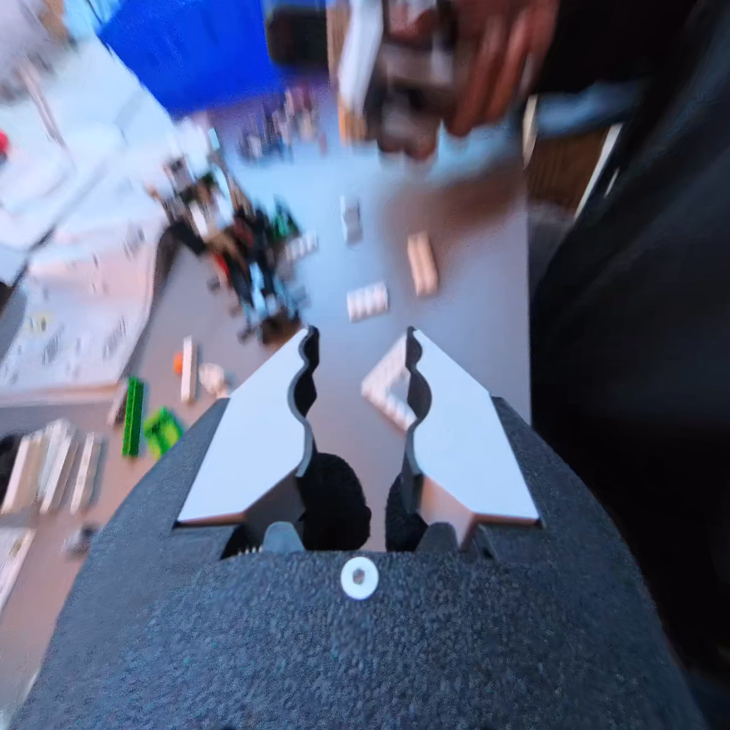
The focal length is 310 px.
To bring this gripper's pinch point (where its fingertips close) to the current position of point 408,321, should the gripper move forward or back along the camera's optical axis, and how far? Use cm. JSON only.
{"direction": "forward", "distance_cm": 8.1}

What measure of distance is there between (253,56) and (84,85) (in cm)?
59.7

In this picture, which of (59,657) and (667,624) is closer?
(59,657)

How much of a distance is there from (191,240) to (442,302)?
210 millimetres

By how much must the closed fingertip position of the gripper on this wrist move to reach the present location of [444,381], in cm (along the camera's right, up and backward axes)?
(2.6, -2.0, 5.2)

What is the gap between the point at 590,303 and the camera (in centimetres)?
22.4

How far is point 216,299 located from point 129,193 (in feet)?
0.799

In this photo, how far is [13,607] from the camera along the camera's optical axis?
219 millimetres

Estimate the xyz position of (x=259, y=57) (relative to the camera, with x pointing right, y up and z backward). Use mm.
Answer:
(-134, 389, -387)

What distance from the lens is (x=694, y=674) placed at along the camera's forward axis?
173 millimetres

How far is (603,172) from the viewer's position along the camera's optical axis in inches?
13.47

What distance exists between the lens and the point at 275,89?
0.414 m

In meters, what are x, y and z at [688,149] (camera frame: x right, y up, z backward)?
(0.172, 0.114, -0.163)

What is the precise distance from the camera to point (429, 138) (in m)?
0.199

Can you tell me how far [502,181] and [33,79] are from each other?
60.0 cm

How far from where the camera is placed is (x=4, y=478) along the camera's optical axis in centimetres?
26.0

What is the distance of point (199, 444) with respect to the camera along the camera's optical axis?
7.8cm

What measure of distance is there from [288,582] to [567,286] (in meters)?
0.289

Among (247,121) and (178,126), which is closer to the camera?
(247,121)

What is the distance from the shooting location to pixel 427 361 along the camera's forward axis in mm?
111

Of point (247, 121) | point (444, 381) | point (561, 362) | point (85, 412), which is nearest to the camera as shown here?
point (444, 381)

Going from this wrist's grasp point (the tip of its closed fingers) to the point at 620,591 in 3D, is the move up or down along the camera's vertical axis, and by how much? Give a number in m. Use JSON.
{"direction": "down", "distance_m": 0.053}

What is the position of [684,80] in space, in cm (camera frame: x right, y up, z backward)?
(18.9, 16.9, -18.1)

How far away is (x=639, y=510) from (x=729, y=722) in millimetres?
102

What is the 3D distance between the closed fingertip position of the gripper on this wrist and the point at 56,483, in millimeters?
284

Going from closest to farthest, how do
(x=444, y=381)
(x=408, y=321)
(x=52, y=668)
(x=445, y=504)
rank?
(x=52, y=668), (x=445, y=504), (x=444, y=381), (x=408, y=321)
